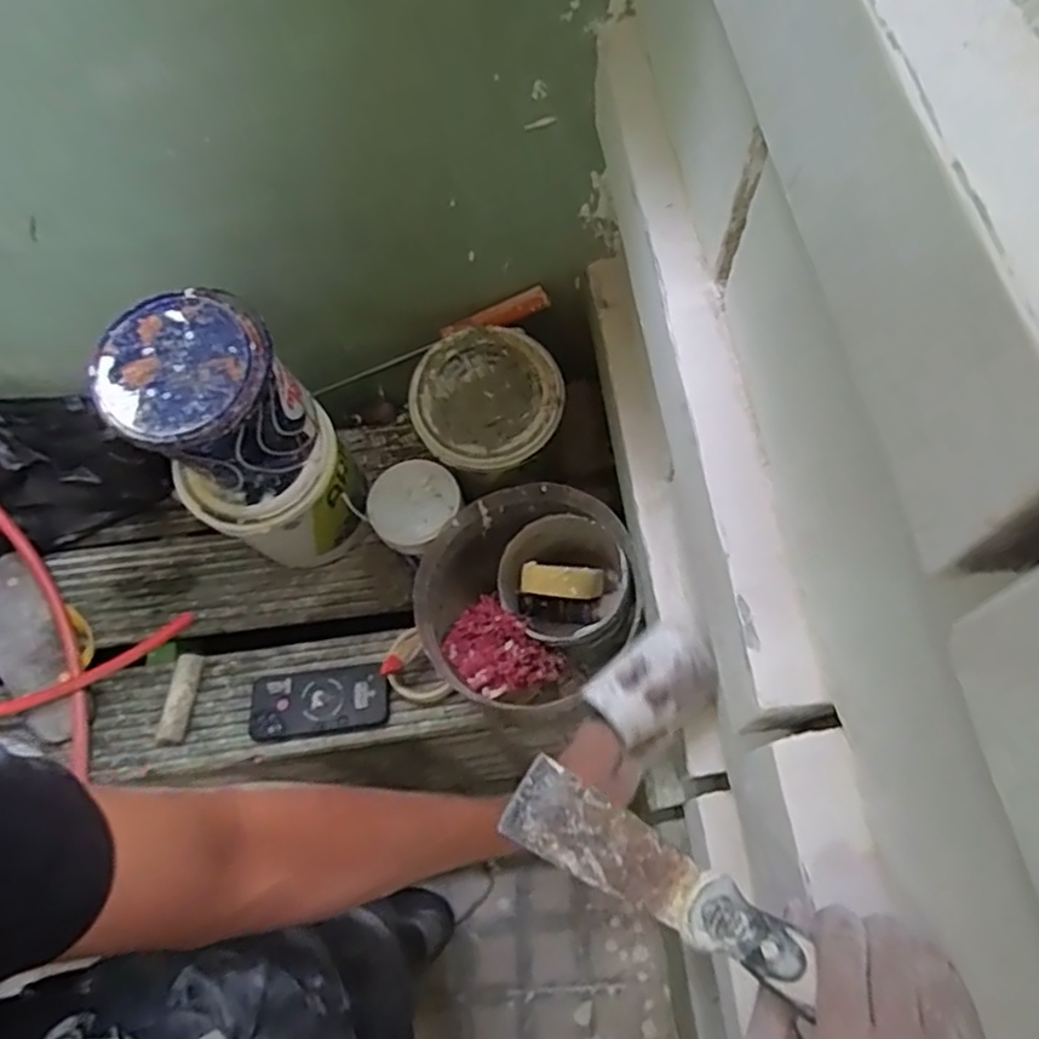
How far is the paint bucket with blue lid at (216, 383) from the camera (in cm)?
76.5
